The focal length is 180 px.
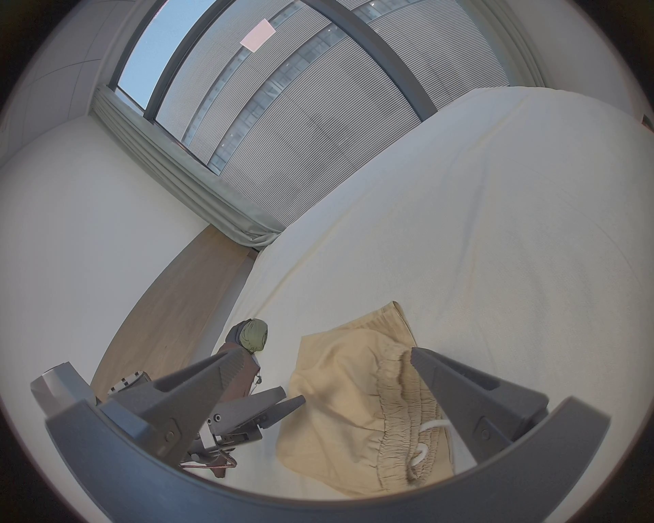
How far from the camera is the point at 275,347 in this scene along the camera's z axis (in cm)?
43.8

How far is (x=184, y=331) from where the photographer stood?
2.449 ft

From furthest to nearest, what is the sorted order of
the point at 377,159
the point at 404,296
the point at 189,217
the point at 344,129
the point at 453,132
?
the point at 189,217 → the point at 344,129 → the point at 377,159 → the point at 453,132 → the point at 404,296

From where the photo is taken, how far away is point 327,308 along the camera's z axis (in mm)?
386

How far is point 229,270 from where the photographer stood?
1.146 metres

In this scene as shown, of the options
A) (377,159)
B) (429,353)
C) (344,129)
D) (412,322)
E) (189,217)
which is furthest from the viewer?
(189,217)

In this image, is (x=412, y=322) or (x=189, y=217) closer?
(x=412, y=322)

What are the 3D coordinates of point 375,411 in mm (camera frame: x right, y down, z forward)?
(56, 167, 158)

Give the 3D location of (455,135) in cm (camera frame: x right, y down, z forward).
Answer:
(44.0, -43.2, 43.1)

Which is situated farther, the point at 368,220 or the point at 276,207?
the point at 276,207

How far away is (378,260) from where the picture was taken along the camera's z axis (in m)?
0.363

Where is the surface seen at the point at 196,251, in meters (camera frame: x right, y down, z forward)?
(-0.872, -0.078, 1.027)

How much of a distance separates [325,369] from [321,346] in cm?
4.1

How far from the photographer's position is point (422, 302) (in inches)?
9.26

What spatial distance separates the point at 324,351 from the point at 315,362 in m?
0.025

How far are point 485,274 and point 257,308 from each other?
0.708 metres

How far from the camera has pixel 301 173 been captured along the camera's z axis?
1.157m

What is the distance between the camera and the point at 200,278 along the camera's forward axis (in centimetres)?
96.5

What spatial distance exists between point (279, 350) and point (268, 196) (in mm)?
1153

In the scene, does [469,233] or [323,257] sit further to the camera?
[323,257]

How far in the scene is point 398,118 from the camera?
89.4 centimetres

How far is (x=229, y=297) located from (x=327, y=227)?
0.813 m

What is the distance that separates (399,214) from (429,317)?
0.277 meters
